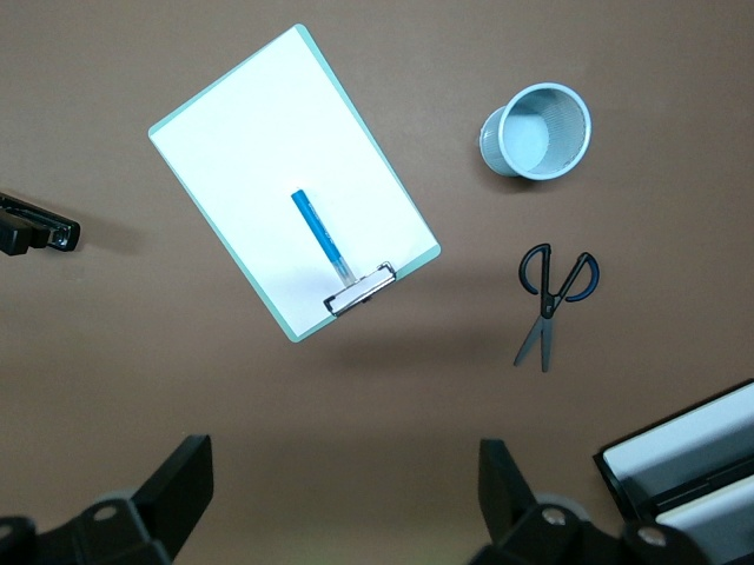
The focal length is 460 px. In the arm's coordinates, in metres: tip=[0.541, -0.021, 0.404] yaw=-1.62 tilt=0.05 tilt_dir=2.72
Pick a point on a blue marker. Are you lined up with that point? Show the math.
Blue marker: at (308, 211)
Spot straight below the gripper: (373, 280)
Offset right in the image ≈ -0.076 m
Offset up in the image ≈ 0.084 m
Image right, in the arm's axes = (cos(yaw), sin(yaw)) = (cos(-1.62), sin(-1.62)) = (-0.049, -0.999)
Image up, in the arm's axes = (-sin(yaw), cos(yaw)) = (0.999, -0.049)
Move = offset right × image right + offset up × image up = -0.076 × (-0.049, -0.999) + 0.084 × (0.999, -0.049) = (0.088, 0.072) m
New position = tip + move = (0.541, -0.021) + (0.088, 0.072) = (0.629, 0.051) m
Length of the move = √(0.088² + 0.072²) = 0.114 m
Lined up (within 0.02 m)? 0.114 ≥ 0.02, so no
